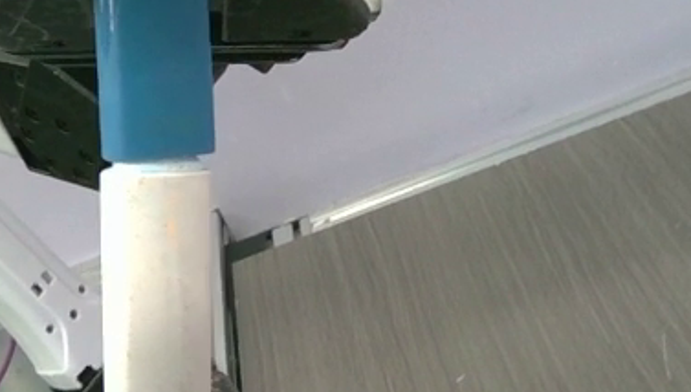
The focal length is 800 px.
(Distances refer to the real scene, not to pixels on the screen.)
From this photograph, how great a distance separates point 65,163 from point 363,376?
1.272 ft

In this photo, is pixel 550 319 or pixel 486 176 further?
pixel 486 176

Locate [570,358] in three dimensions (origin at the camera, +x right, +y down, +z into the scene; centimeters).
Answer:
(15.0, 11.2, 57.4)

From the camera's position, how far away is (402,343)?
629 mm

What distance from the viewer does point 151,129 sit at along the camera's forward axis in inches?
3.44

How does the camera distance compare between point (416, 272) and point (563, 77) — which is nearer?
point (416, 272)

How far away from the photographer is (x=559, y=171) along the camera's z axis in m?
0.72

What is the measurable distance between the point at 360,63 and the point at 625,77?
254 mm

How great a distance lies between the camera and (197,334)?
8.8cm

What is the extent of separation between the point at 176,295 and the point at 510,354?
0.53 m

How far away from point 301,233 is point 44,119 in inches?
21.26

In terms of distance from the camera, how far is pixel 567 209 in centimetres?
68.7

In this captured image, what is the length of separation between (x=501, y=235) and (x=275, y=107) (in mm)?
246

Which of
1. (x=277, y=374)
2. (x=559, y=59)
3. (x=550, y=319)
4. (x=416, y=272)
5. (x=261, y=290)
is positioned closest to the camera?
(x=550, y=319)

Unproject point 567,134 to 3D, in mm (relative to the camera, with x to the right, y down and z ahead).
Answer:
(189, -51, 764)

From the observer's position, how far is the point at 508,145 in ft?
2.60

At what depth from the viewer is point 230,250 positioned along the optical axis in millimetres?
803

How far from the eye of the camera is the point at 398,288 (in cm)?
67.9

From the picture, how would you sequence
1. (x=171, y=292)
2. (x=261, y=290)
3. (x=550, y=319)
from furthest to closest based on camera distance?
1. (x=261, y=290)
2. (x=550, y=319)
3. (x=171, y=292)

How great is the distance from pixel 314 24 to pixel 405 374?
0.51m

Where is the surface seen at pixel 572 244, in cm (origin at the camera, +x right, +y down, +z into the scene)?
(16.9, 4.0, 65.5)

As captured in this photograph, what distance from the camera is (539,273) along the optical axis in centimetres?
64.2

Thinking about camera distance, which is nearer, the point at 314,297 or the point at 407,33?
the point at 314,297
